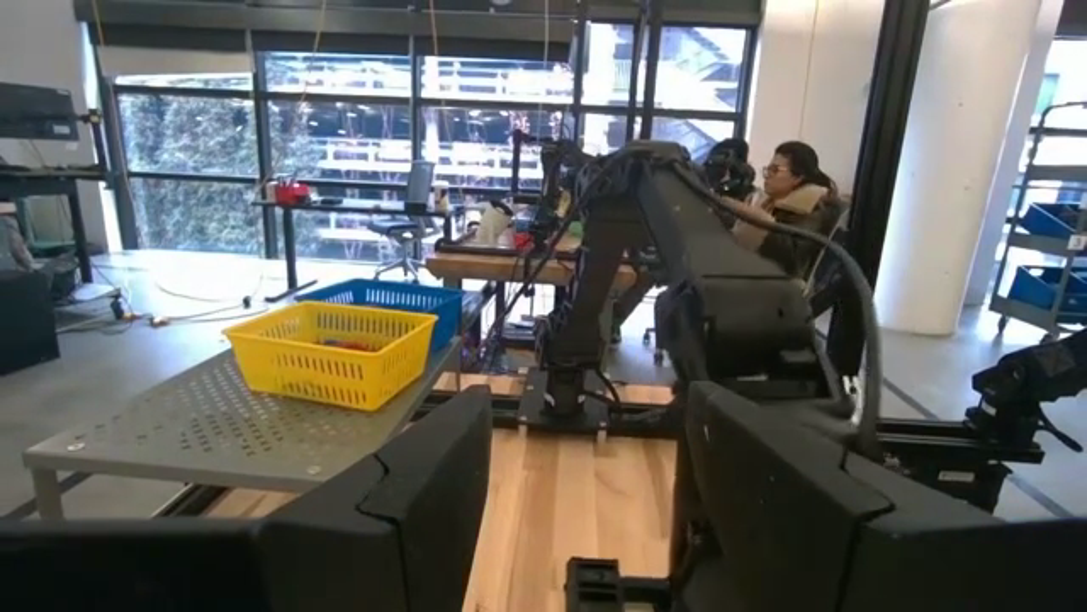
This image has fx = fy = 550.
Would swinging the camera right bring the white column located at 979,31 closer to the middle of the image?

Yes

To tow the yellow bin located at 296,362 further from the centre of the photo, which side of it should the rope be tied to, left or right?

Left

